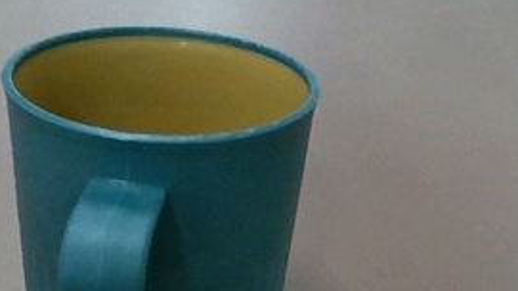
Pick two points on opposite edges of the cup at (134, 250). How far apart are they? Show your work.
Actual size ≈ 7.1 cm
Opposite edges: (23, 263), (291, 234)
Size in pixels = √((291 - 23)² + (263 - 234)²) = 270 px
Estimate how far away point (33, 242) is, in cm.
18.8
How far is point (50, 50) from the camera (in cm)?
20.1
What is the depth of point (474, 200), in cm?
34.6
